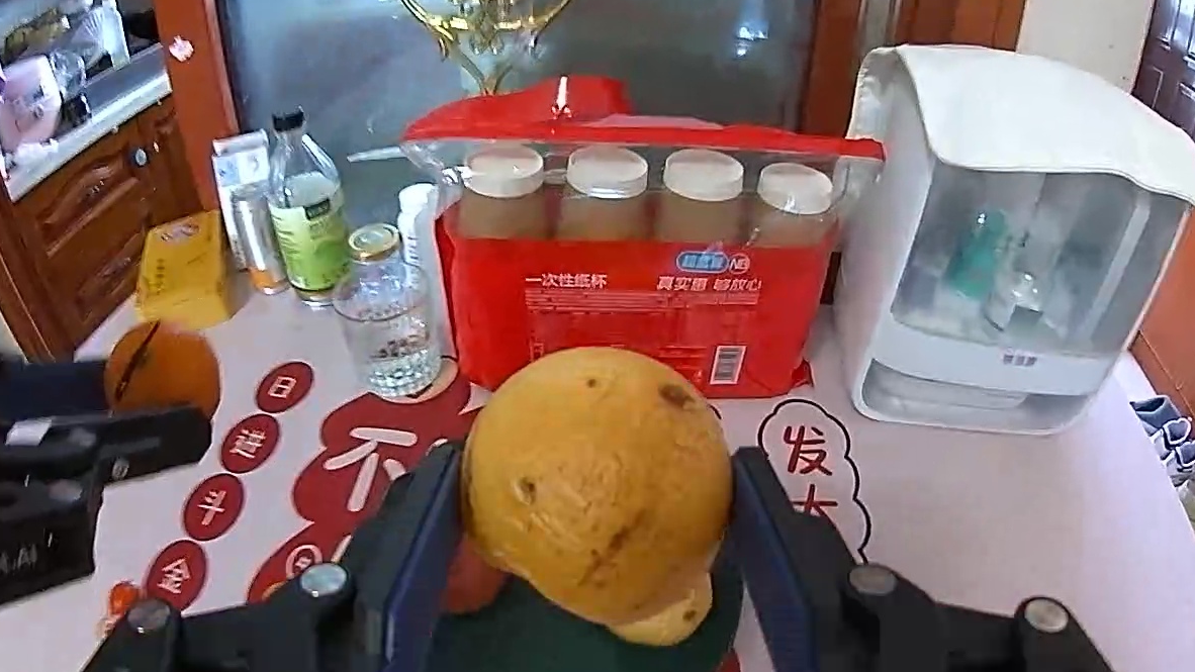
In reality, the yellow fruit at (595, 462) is 1.9 inches wide.
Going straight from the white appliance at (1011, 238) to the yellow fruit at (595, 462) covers 16.2 inches.
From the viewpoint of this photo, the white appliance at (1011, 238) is 14.5 inches away.
